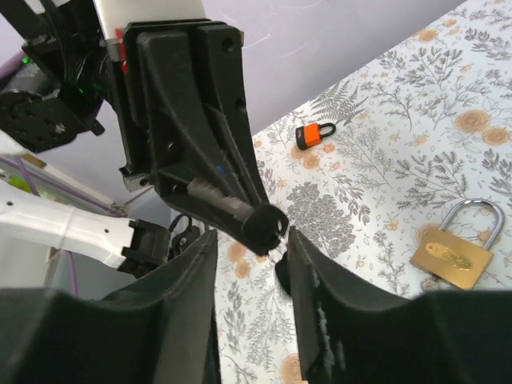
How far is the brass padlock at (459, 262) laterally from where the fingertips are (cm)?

Roughly 22 cm right.

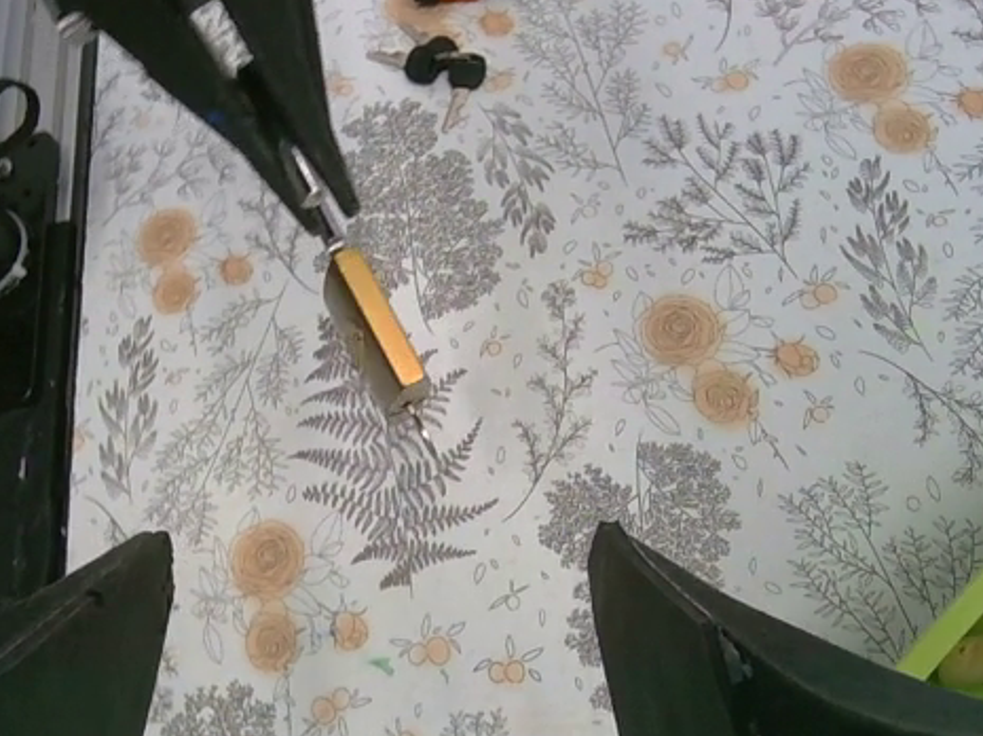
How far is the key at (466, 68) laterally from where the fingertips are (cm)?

Roughly 4 cm right.

